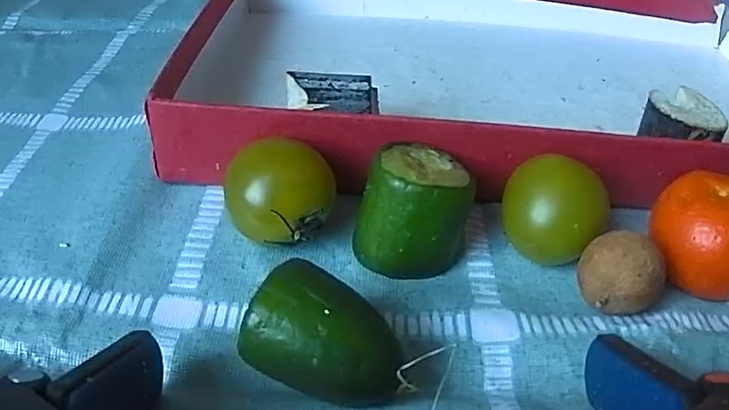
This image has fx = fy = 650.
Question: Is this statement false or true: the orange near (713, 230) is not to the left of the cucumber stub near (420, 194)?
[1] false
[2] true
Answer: [2] true

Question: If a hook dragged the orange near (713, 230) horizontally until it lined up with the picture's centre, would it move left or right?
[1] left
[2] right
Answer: [1] left

